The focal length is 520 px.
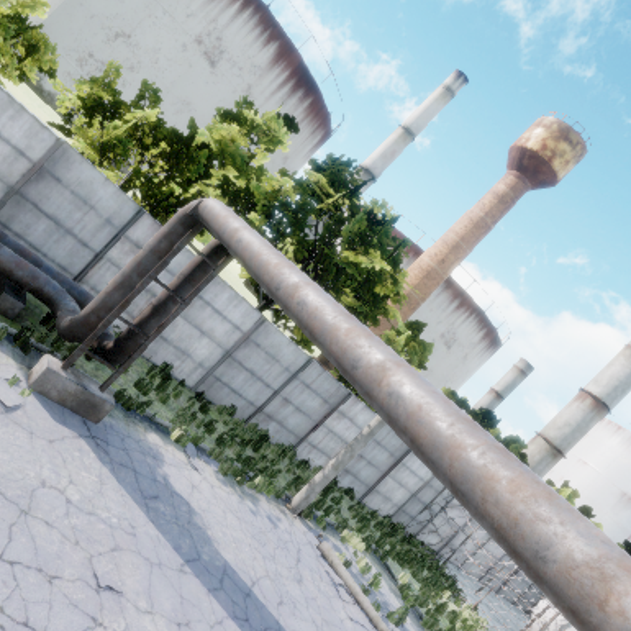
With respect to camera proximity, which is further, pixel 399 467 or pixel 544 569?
pixel 399 467

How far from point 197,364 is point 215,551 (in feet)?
26.4

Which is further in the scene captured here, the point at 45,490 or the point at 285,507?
the point at 285,507

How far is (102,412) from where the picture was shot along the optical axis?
11.1 metres

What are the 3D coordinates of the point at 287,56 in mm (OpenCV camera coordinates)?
(-4279, -37879, 74910)

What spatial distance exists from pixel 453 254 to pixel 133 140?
181 feet

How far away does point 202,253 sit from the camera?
10846 millimetres

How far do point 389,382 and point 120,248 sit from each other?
481 inches

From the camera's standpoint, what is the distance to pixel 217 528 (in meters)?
12.1

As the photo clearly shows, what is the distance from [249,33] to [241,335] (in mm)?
66381

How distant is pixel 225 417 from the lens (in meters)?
18.6

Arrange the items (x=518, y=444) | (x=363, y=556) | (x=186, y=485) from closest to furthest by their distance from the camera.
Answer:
(x=186, y=485)
(x=363, y=556)
(x=518, y=444)

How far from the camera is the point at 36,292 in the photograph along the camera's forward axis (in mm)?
11691

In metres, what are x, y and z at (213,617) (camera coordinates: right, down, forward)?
(-1.84, 5.31, 9.38)

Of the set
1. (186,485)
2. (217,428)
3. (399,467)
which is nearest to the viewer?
(186,485)

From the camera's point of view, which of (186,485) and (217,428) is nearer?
(186,485)

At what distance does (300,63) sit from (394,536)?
70735 mm

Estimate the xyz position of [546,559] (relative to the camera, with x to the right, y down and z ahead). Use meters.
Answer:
(1.50, 1.60, 3.70)

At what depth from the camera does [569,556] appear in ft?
11.9

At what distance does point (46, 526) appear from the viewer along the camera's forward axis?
766 centimetres

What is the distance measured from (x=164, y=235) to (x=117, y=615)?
6759 mm

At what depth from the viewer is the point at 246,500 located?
582 inches

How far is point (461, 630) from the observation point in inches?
826
